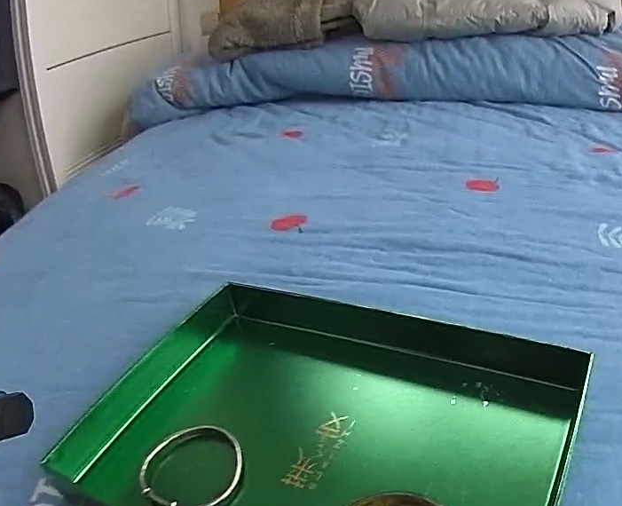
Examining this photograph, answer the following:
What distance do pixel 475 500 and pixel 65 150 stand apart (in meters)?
1.56

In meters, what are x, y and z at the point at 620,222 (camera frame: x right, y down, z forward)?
(0.356, -0.050, 0.571)

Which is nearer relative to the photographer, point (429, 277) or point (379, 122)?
point (429, 277)

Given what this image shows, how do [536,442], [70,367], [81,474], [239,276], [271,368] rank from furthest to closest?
1. [239,276]
2. [70,367]
3. [271,368]
4. [81,474]
5. [536,442]

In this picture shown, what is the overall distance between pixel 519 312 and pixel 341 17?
1.03 meters

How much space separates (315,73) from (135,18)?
871 millimetres

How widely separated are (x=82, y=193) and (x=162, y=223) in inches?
13.73

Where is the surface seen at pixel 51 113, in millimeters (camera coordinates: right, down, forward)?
(-768, -433, 1435)

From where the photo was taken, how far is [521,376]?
346 millimetres

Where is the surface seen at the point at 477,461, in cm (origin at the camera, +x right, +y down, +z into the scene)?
(9.6, 12.2, 29.4)

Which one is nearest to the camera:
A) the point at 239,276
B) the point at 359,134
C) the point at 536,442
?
the point at 536,442

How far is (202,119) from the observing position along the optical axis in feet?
4.28

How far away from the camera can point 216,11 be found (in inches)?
73.64

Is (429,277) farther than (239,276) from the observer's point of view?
No

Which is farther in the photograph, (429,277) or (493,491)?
(429,277)

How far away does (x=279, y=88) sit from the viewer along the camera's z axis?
130.9cm

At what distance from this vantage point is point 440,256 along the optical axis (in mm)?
532

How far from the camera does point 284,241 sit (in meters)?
0.60

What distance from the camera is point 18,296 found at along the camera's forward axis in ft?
2.07

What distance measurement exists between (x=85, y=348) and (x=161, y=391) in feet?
0.43

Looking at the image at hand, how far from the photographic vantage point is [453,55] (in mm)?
1147

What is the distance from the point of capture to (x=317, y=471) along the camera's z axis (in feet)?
1.01

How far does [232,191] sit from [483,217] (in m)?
0.36
